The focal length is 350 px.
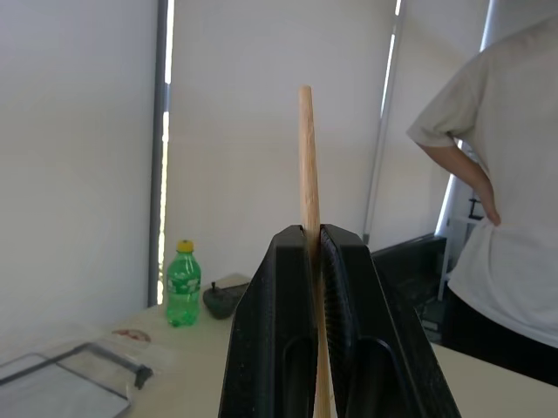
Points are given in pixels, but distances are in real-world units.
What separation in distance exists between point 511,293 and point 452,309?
161mm

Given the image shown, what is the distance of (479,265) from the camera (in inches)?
35.48

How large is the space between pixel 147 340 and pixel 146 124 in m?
0.539

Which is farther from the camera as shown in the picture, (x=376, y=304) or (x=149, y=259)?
(x=149, y=259)

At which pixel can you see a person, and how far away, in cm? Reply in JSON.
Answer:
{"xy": [497, 200], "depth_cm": 88.0}

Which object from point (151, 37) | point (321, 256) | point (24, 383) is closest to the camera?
point (321, 256)

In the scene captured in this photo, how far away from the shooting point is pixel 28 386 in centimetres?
43.3

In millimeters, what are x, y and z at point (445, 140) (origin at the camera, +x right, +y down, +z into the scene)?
(451, -191, 924)

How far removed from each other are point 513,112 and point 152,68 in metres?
0.900

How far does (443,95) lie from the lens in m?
0.906

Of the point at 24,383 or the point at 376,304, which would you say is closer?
the point at 376,304

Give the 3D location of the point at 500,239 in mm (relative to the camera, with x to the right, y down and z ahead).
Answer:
(567, 72, 870)

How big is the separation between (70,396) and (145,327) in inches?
7.92

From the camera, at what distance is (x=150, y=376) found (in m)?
0.465

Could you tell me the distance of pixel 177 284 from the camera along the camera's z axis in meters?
0.629

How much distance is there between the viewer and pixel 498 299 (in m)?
0.865

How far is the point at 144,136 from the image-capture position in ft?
2.855

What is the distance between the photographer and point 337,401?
7.1 centimetres
